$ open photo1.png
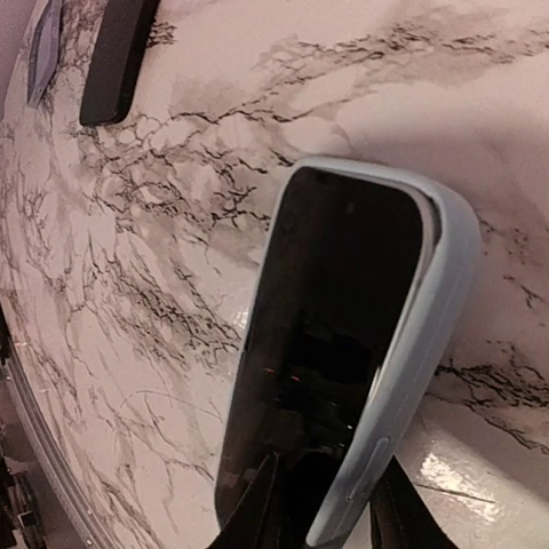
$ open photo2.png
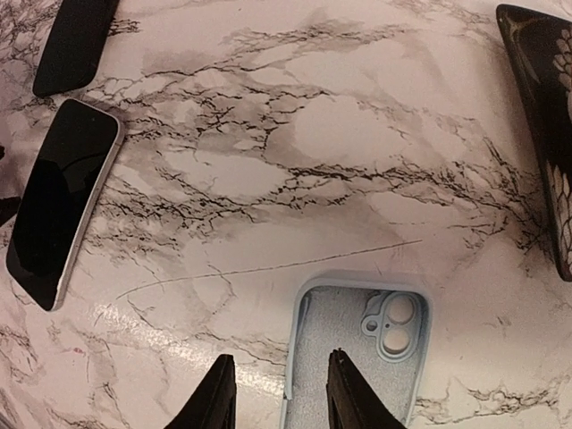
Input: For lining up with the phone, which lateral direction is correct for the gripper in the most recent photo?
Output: left
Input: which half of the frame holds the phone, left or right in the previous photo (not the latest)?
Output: right
